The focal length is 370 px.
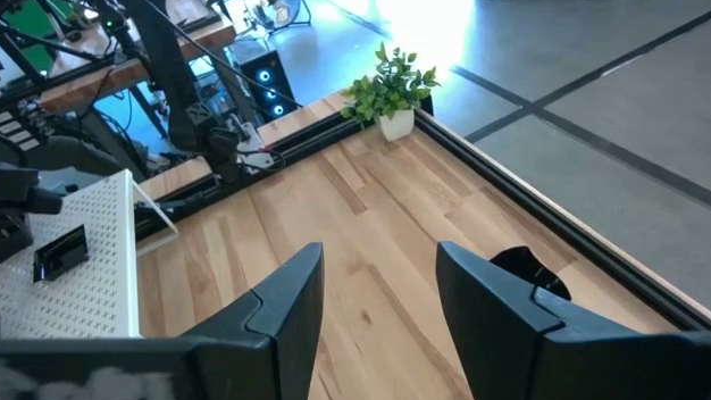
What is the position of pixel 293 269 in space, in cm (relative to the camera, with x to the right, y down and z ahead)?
(-1.4, 1.6, 8.4)

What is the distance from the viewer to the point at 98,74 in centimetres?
142.3

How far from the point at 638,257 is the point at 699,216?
322 mm

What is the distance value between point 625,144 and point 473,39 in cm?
145.7

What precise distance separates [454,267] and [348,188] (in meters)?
0.57

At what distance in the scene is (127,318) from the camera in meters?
0.36

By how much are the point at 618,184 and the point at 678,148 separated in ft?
1.21

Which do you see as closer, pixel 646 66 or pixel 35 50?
pixel 35 50

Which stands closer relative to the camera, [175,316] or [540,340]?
[540,340]

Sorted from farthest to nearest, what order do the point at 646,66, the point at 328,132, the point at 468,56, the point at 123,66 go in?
the point at 468,56 → the point at 646,66 → the point at 123,66 → the point at 328,132

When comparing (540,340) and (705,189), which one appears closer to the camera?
(540,340)

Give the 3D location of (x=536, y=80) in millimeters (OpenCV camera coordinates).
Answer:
(1103, -730, 2237)

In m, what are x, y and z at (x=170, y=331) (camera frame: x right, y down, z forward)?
(-0.266, 0.189, 0.528)

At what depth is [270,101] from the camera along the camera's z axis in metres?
2.27

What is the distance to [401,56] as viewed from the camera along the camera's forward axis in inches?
25.26

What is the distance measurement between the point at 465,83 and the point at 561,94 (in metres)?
0.57

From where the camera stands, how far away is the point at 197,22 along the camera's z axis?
1.56 m

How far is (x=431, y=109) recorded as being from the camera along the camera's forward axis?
0.77m

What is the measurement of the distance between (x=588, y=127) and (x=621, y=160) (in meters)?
0.27

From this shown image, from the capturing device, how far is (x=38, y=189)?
0.41 meters

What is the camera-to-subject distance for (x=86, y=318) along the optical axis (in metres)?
0.38

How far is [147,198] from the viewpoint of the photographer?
0.63 meters

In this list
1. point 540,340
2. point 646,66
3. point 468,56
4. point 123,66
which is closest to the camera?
point 540,340
